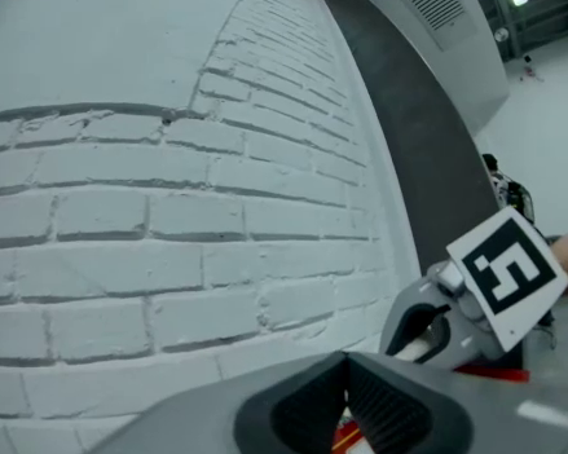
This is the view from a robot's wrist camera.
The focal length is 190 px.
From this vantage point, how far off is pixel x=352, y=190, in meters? 0.390 meters
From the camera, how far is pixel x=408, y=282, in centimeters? 35.2 centimeters
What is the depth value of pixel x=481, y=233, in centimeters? 9.6 centimeters
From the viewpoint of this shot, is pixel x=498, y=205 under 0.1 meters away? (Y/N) N
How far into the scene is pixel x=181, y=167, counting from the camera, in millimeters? 255 millimeters
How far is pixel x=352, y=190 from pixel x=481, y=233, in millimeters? 304 millimeters
